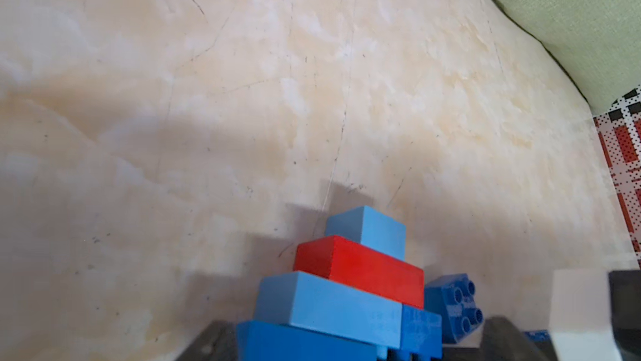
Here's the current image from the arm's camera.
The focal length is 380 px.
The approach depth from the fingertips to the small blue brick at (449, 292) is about 4.1 inches.
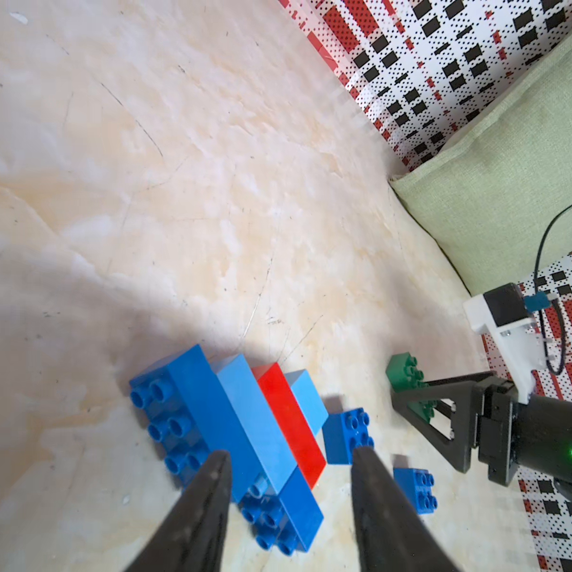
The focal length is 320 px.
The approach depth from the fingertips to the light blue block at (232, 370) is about 2.3 inches.
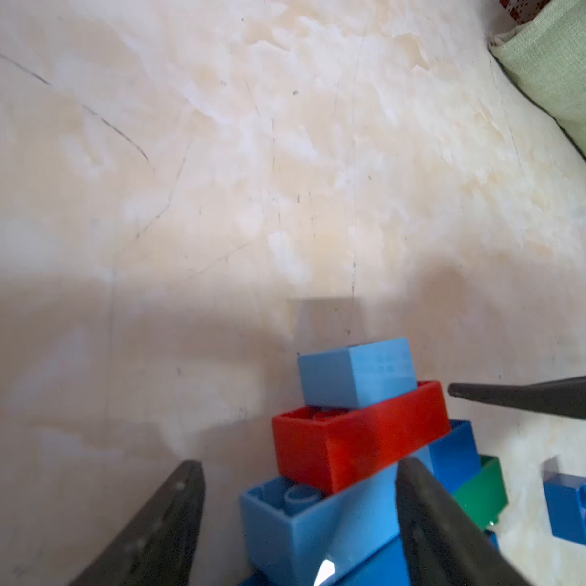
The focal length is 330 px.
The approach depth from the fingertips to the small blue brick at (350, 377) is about 1.0 inches.
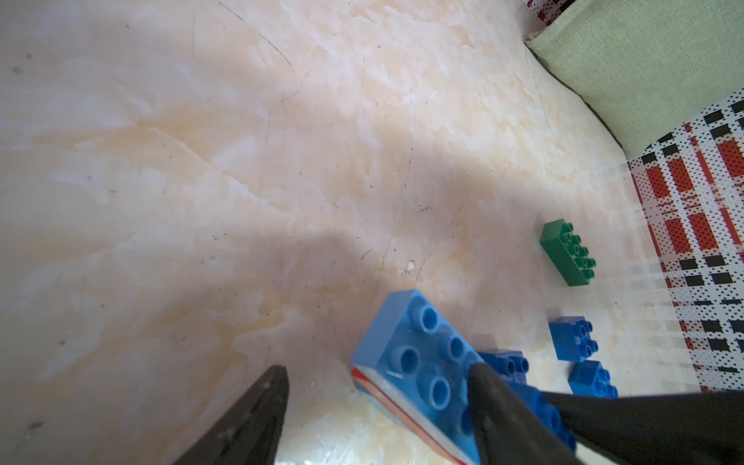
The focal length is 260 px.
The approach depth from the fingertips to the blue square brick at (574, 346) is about 4.0 inches.
